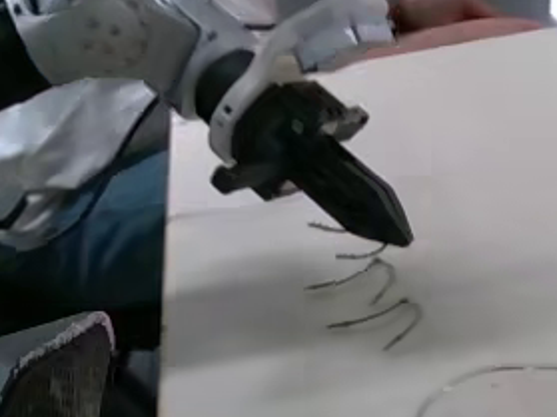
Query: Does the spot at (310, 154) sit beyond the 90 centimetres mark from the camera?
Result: no
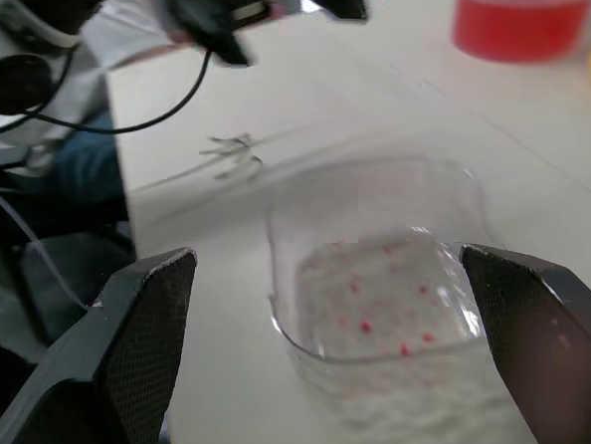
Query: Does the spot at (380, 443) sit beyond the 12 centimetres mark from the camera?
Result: yes
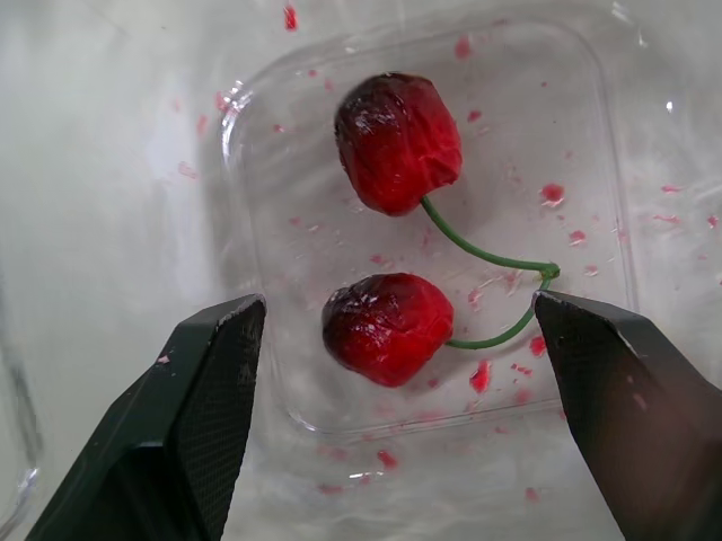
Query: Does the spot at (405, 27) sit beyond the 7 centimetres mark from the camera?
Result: yes
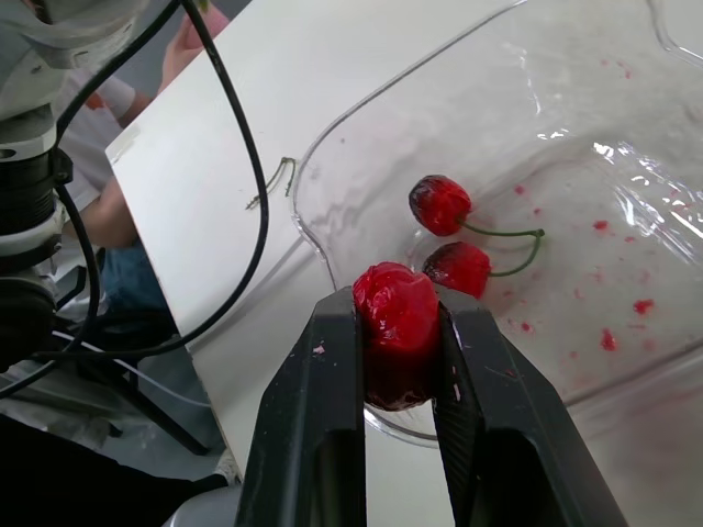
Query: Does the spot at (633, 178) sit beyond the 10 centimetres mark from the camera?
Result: yes
